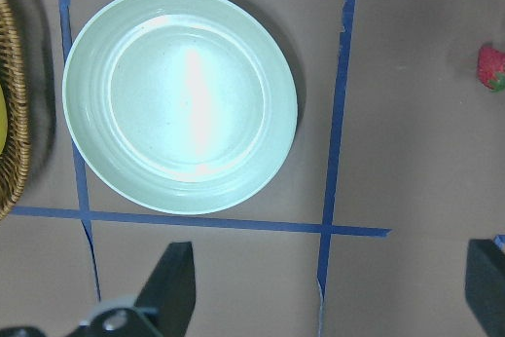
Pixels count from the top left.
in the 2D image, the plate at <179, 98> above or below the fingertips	above
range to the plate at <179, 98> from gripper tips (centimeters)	27.9
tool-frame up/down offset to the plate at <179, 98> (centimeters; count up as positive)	+2.4
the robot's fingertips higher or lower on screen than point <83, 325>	higher
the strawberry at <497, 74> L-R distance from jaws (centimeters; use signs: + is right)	+14.6
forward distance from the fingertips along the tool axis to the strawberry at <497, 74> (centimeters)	22.5
